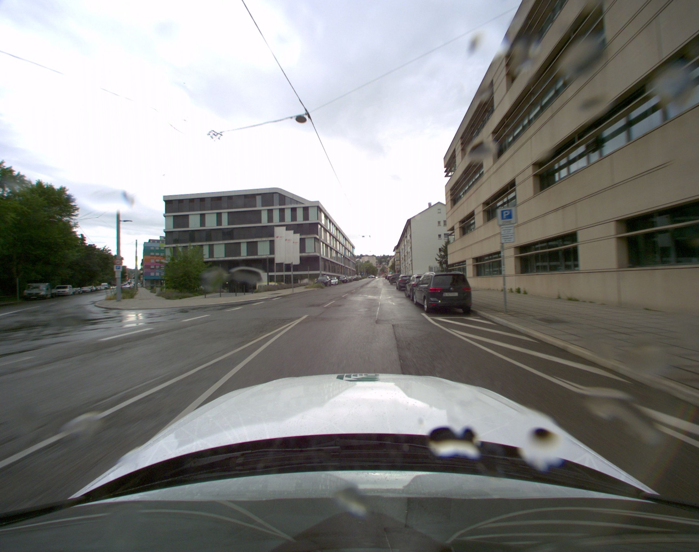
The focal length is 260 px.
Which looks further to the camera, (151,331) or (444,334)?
(151,331)

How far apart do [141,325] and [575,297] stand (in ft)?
57.5

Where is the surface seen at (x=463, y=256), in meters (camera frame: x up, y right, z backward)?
(1.81, 11.28, -26.92)

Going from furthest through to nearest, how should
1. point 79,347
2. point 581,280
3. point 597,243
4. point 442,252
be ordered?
point 442,252
point 581,280
point 597,243
point 79,347

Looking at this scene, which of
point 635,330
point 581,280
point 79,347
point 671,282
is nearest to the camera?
point 635,330

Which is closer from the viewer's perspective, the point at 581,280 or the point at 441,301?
the point at 441,301

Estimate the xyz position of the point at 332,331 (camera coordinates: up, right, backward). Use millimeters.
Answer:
(-1563, -624, -7301)

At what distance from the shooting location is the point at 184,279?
1113 inches

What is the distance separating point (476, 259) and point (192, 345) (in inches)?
935

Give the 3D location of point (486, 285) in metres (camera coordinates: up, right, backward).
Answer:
(-0.87, 10.77, -21.26)

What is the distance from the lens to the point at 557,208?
41.0 ft

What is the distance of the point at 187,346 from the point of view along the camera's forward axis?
6156 mm

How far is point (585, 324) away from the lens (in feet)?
21.7

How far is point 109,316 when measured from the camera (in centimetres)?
2543

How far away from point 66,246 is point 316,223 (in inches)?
1626

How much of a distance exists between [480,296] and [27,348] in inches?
691

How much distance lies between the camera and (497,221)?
930cm

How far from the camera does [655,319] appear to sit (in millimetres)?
6764

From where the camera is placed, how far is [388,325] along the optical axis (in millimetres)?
8028

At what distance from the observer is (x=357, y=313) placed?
1047 centimetres

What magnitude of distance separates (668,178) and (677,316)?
394 cm

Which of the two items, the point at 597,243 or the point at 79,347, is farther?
the point at 597,243

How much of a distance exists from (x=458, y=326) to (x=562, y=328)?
7.92ft
